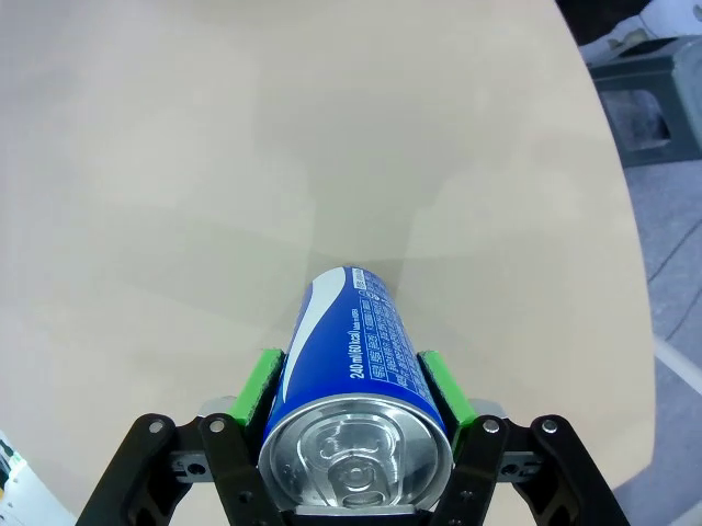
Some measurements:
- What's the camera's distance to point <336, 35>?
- 18.6 centimetres.
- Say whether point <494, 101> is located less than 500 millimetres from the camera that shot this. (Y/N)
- Y
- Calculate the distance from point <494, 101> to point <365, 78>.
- I'd say 7.1 centimetres.
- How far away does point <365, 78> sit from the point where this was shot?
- I'd estimate 19.2 centimetres.
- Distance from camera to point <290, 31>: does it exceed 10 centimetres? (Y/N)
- Y
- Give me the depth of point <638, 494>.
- Looks like 140.4 centimetres.
